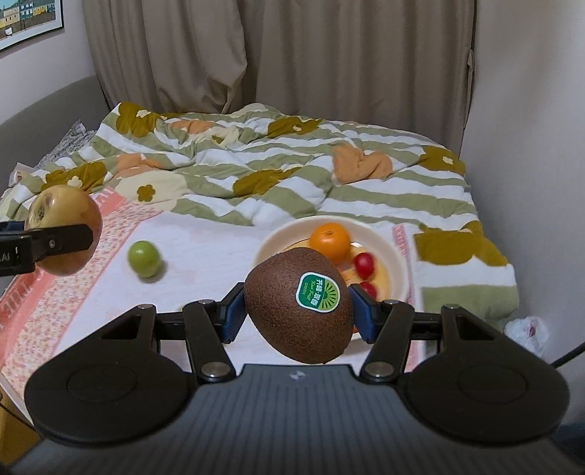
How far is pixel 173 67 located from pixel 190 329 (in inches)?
61.83

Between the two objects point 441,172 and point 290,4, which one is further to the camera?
point 290,4

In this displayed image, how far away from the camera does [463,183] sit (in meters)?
0.82

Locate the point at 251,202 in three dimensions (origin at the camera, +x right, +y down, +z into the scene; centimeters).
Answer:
(-10.9, -9.4, 73.9)

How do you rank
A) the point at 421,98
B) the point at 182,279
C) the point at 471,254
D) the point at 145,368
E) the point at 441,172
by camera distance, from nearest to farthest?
the point at 145,368 → the point at 182,279 → the point at 471,254 → the point at 441,172 → the point at 421,98

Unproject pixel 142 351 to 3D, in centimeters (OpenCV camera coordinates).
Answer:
(-3.9, 3.0, 6.1)

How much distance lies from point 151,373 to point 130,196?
3.046ft

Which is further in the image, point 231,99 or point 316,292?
point 231,99

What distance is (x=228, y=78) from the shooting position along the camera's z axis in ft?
3.85

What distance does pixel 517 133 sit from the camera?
2.168ft

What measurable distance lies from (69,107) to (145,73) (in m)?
0.51

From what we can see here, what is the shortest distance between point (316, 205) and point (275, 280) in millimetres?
679

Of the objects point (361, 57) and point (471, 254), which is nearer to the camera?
point (471, 254)

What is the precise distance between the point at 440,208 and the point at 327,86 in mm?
901

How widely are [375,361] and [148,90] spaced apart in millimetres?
1772

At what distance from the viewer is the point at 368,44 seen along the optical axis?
1.05 metres

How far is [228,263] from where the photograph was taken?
399mm

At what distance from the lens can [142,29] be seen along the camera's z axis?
106.0 cm

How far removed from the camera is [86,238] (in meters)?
0.15

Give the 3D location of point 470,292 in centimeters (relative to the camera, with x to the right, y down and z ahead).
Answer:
(34.6, 11.2, 46.0)

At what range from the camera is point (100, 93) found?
1292 millimetres

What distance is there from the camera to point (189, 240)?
0.43m

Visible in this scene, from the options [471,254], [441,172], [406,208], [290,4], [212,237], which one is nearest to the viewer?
[212,237]
